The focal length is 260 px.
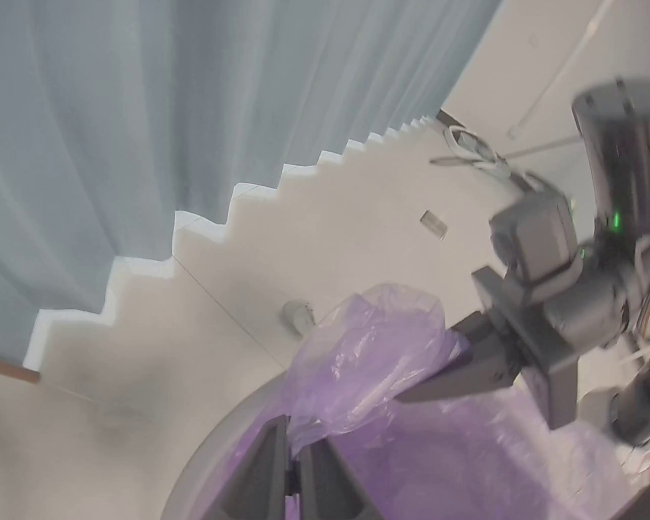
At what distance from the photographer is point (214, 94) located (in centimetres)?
36.3

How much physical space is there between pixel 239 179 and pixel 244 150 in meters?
0.10

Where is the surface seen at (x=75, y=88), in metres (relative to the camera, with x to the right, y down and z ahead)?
(-0.272, -0.208, 0.185)

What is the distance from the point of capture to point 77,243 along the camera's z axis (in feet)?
1.00

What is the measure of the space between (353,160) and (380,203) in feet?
0.77

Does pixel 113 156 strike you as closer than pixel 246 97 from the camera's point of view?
Yes

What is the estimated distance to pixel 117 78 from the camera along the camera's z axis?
0.20 m

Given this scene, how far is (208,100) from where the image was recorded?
36.8 centimetres

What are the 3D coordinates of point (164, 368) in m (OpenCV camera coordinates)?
(-0.304, 0.207, 0.414)

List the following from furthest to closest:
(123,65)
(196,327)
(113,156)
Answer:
1. (196,327)
2. (113,156)
3. (123,65)

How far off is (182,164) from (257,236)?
0.27 meters

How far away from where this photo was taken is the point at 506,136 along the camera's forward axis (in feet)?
5.69

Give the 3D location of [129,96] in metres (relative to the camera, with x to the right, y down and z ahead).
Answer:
(-0.221, -0.201, 0.228)

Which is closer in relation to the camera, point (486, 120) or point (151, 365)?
point (151, 365)

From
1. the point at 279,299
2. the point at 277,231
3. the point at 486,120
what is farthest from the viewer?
the point at 486,120

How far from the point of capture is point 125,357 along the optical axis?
1.286 ft

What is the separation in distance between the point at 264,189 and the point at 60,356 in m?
0.68

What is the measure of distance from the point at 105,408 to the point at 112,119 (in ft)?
1.58

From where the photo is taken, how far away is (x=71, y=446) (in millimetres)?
260

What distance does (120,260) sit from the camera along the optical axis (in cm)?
48.1

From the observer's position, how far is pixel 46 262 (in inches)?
9.51

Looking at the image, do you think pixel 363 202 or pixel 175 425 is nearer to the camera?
pixel 175 425

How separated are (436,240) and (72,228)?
1.03 m
